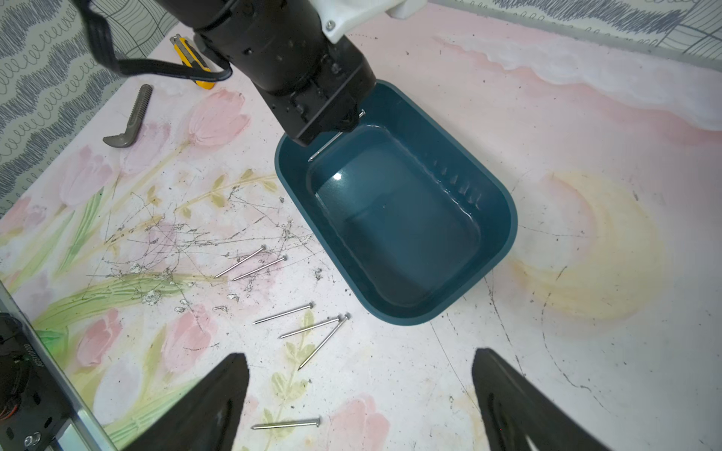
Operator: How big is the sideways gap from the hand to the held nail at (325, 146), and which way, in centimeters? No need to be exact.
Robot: left: 5 cm
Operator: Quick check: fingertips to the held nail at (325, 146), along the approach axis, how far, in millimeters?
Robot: 293 mm
